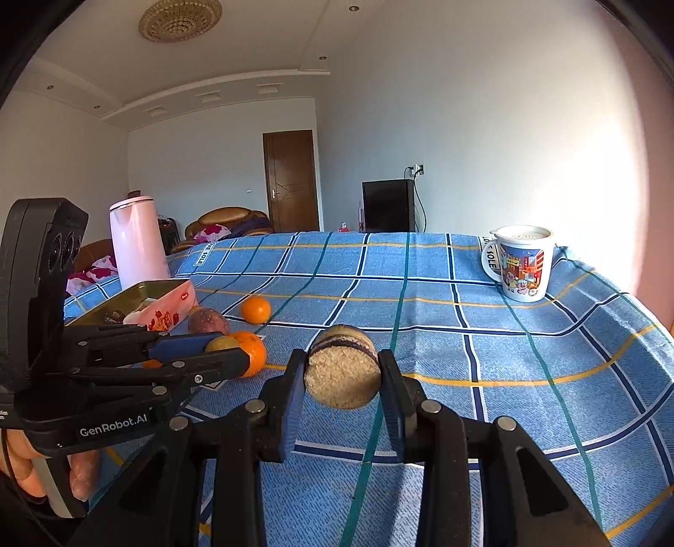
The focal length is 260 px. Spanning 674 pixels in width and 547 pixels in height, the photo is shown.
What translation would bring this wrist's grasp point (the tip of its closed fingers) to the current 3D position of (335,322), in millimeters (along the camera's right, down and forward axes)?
(-6, 1, 174)

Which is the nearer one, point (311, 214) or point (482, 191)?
point (482, 191)

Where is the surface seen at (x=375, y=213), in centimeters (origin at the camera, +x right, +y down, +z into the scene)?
(29.8, -63.4, 207.1)

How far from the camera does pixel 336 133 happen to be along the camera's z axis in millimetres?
3093

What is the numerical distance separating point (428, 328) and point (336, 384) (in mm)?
188

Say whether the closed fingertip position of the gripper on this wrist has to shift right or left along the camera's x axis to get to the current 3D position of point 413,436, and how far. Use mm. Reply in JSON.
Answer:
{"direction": "right", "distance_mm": 21}

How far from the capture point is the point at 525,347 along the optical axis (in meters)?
0.212

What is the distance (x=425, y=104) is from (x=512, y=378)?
182.0cm

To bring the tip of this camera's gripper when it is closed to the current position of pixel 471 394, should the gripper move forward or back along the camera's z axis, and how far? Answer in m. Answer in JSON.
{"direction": "forward", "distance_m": 0.045}

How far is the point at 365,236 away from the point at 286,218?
4.240 metres

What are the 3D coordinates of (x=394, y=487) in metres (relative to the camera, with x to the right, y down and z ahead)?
(0.029, 0.107, 0.109)

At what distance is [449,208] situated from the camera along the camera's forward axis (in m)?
1.449

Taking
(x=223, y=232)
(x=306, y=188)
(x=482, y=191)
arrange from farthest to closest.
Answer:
1. (x=306, y=188)
2. (x=223, y=232)
3. (x=482, y=191)

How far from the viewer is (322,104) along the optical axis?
3412 mm

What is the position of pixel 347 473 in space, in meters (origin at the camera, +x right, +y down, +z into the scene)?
(0.004, 0.107, 0.123)

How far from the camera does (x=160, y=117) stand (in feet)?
9.474

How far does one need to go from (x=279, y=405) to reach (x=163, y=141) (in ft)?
16.600

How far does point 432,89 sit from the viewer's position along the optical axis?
1.220 meters

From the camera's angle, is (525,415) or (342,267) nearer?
(525,415)

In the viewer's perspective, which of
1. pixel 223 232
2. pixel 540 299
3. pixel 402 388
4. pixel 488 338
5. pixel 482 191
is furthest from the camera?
pixel 223 232

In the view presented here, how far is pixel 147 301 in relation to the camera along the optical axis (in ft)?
1.276

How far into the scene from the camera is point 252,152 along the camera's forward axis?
380.2 cm

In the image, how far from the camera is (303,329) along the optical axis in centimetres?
29.2

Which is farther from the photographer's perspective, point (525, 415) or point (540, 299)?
point (540, 299)

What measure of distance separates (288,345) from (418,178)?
1.765 meters

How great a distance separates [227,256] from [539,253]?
59.2cm

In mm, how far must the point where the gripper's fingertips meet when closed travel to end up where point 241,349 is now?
65
